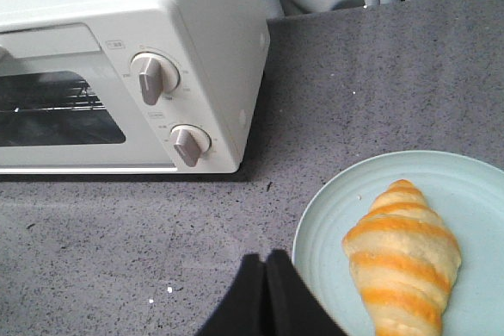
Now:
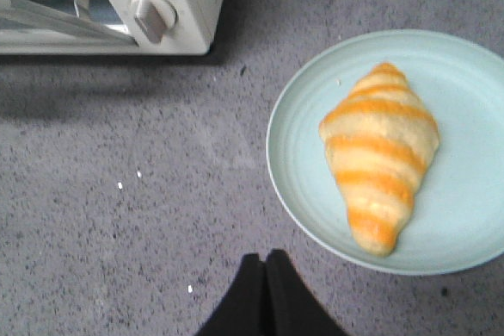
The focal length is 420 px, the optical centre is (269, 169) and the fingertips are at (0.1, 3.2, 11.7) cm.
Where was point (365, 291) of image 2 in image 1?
out of view
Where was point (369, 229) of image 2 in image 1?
out of view
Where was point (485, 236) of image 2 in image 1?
out of view
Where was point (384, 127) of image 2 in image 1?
[406, 245]
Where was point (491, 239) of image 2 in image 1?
out of view
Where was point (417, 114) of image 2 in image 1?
[437, 231]
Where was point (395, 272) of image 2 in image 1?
out of view
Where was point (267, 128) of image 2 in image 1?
[292, 243]
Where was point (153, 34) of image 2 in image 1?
[189, 158]
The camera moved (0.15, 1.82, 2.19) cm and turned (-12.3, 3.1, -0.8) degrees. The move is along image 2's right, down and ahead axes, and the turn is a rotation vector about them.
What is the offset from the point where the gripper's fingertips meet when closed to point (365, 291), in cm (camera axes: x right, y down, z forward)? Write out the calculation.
Same point in image 1: out of view, so can't triangulate
Depth ≈ 28.9 cm
Right of the camera = (x - centre x) · depth / focal length = (365 - 269) · 28.9 / 420 = 6.6 cm
Down from the camera = (y - centre y) · depth / focal length = (291 - 169) · 28.9 / 420 = 8.4 cm
From the fingertips = (right, down, depth) - fingertips = (6.6, 8.4, 28.9) - (0.1, 3.2, 11.7) = (6.5, 5.2, 17.2) cm
Is that point where the fingertips would close? no
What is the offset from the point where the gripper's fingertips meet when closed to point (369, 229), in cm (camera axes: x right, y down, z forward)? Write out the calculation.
Same point in image 1: out of view, so can't triangulate
Depth ≈ 27.8 cm
Right of the camera = (x - centre x) · depth / focal length = (369 - 269) · 27.8 / 420 = 6.6 cm
Down from the camera = (y - centre y) · depth / focal length = (229 - 169) · 27.8 / 420 = 4.0 cm
From the fingertips = (right, down, depth) - fingertips = (6.6, 4.0, 27.8) - (0.1, 3.2, 11.7) = (6.5, 0.8, 16.1) cm
Is that point where the fingertips would close? no
